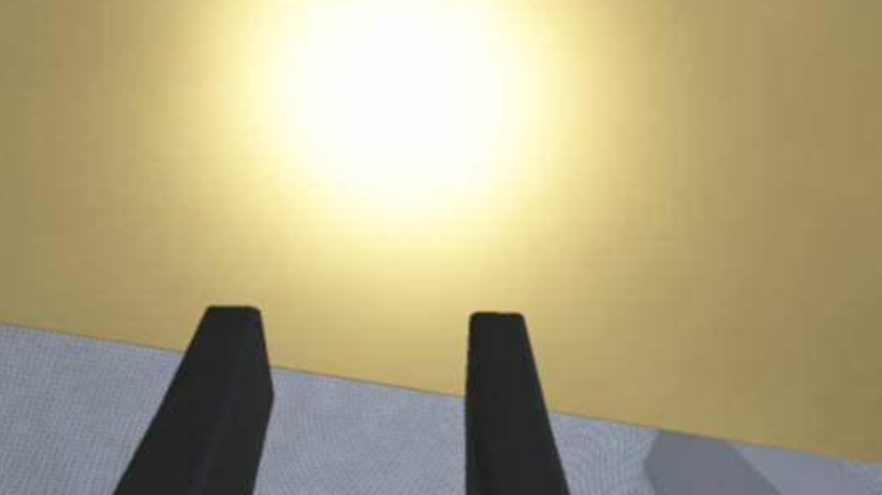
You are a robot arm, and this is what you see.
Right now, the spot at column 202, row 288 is 23.0 cm from the gripper tips.
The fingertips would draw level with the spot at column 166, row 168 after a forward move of 16.9 cm.
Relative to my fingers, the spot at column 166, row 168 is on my left.
